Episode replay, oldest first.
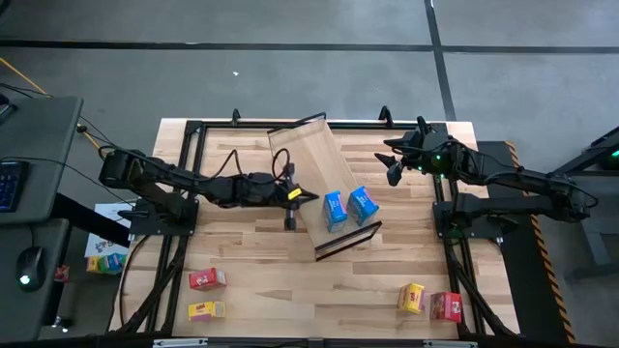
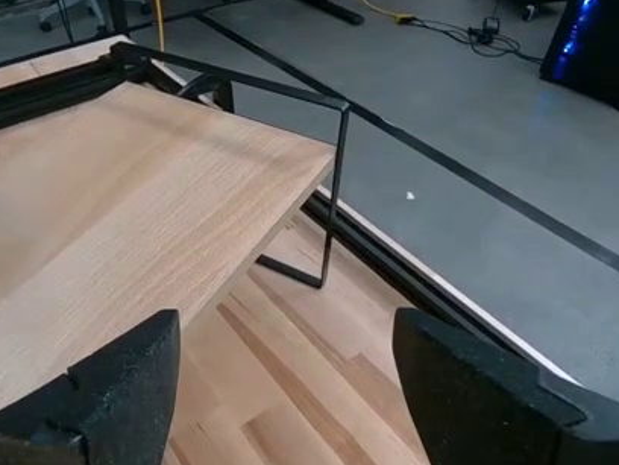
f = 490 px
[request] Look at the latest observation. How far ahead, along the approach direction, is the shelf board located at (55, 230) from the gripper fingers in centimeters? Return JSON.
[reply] {"value_cm": 17.5}
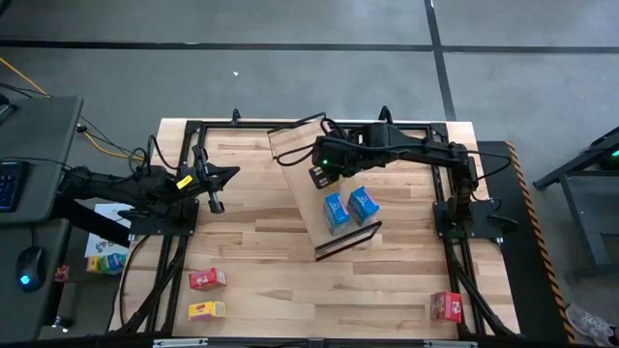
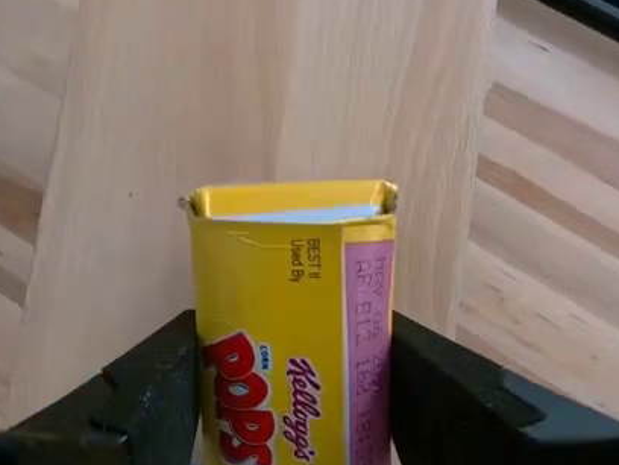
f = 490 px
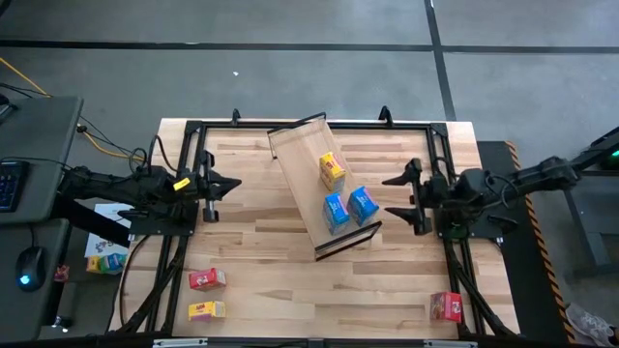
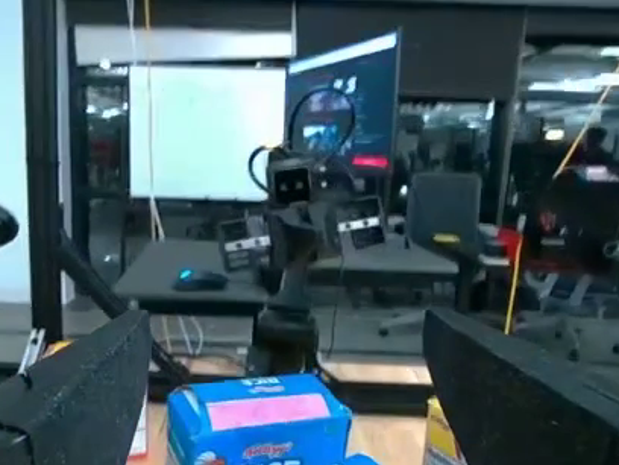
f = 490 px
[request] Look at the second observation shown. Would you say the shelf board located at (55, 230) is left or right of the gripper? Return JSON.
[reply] {"value": "left"}
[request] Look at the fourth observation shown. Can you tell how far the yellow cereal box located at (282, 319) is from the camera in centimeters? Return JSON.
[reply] {"value_cm": 8.3}
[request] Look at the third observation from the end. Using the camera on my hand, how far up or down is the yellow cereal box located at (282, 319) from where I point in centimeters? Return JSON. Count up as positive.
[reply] {"up_cm": 1.5}
